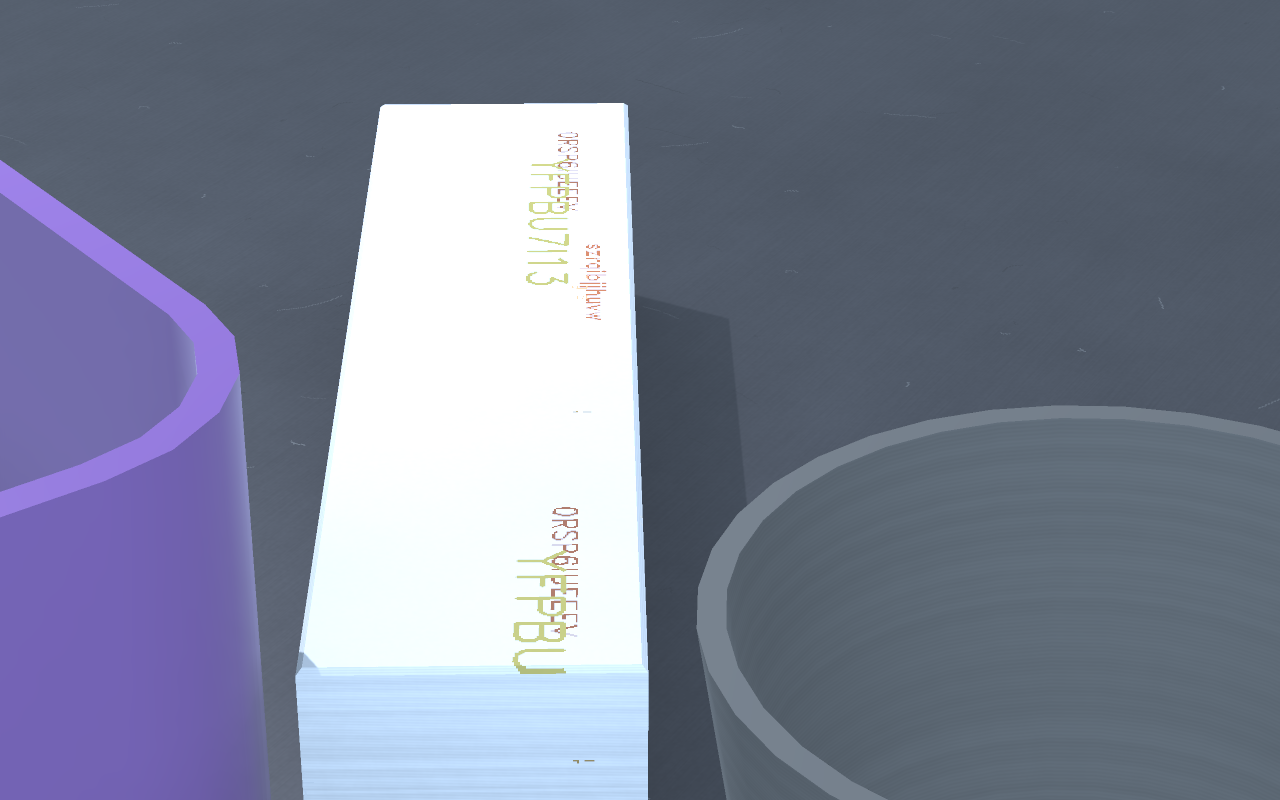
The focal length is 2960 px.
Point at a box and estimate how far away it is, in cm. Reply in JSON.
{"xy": [484, 473], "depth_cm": 41.8}
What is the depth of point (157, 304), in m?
0.377
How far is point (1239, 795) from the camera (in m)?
0.346
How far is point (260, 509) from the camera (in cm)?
48.5
